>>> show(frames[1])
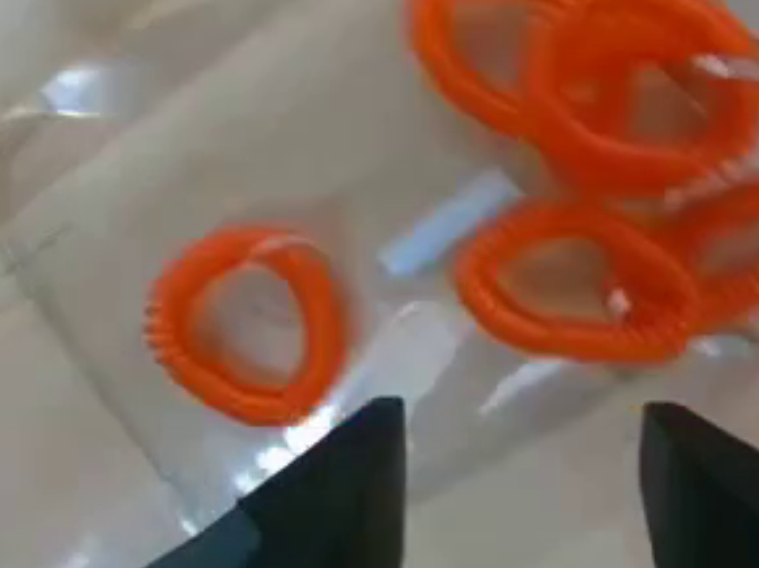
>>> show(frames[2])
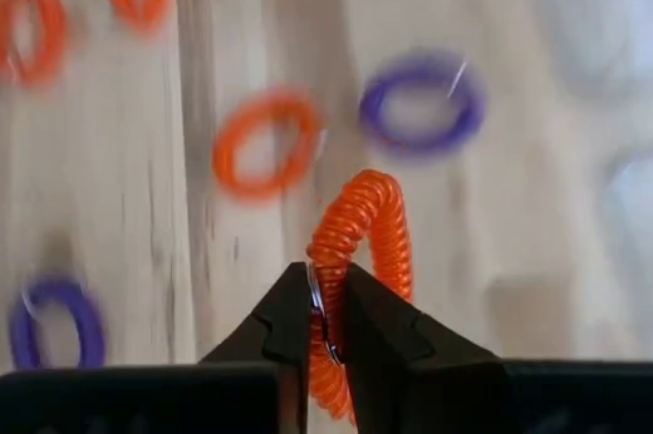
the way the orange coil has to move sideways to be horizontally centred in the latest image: right.
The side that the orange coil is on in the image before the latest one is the left.
